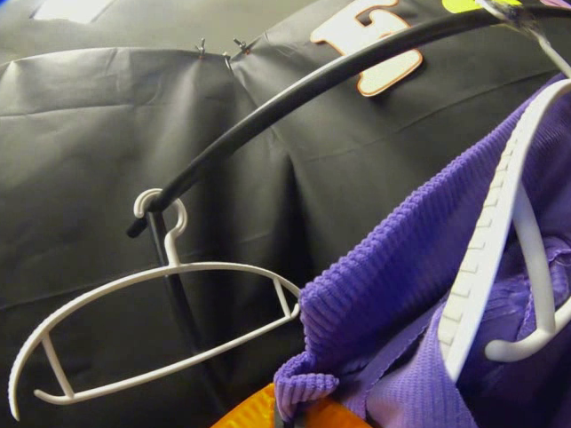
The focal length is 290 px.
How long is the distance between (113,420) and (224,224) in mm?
395

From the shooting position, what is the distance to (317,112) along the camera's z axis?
0.59 m

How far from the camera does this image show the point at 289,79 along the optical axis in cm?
64.5

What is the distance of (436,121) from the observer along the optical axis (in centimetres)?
43.5

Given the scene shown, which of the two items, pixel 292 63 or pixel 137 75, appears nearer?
pixel 137 75

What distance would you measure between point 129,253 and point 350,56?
374 mm

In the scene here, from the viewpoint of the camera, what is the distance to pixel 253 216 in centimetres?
51.7

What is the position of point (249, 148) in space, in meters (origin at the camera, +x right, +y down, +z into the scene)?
(-0.077, -0.159, 0.589)

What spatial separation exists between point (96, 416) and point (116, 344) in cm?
12.6

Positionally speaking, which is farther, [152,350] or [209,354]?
[152,350]

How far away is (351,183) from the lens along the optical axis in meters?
0.55

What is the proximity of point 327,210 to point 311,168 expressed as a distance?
0.11 m

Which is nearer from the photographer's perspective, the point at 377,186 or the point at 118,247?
the point at 118,247

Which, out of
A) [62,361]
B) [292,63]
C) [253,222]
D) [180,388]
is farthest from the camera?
[292,63]

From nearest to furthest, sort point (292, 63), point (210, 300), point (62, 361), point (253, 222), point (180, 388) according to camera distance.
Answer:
point (62, 361), point (180, 388), point (210, 300), point (253, 222), point (292, 63)

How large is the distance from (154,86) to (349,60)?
557mm

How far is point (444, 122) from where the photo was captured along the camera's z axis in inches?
16.75

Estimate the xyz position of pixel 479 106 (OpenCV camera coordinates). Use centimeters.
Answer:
(32.8, -22.8, 37.6)

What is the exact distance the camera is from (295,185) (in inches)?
24.01

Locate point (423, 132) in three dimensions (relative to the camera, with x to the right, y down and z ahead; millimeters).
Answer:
(245, -175, 455)

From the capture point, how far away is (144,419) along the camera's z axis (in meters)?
0.25

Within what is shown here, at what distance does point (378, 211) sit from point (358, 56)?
40.2cm

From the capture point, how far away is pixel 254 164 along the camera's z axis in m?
0.57
